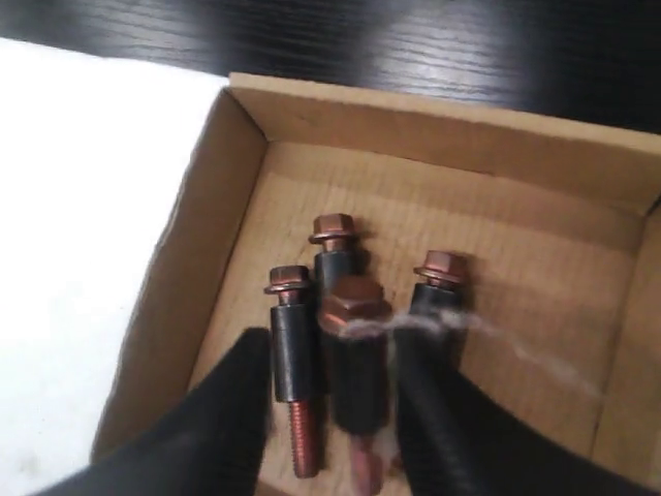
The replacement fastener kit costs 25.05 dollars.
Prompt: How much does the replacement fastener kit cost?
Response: The replacement fastener kit costs 25.05 dollars.

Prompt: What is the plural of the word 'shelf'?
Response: Shelves

Prompt: Estimate the distance from the camera to the spot at x=22, y=33. A rough figure will do.
Response: about 12 inches

Prompt: Which has more distance from the camera: the box floor @ x=537, y=300 or the spot at x=177, y=137?
Response: the spot at x=177, y=137

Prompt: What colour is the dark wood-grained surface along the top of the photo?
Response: It is black.

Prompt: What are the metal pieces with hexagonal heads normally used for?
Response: Fastening parts together

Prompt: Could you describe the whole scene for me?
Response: An open cardboard box holds several copper-coloured hex-head bolts with black sleeves around their shanks. Two dark, blurry gripper fingers reach in from the bottom around one of the bolts. Outside the box there is a bright white area on the left and a black wood-grained surface at the top.

Prompt: How far away from the viewer does the spot at x=54, y=160 sit? A rough figure will do.
Response: about 11 inches

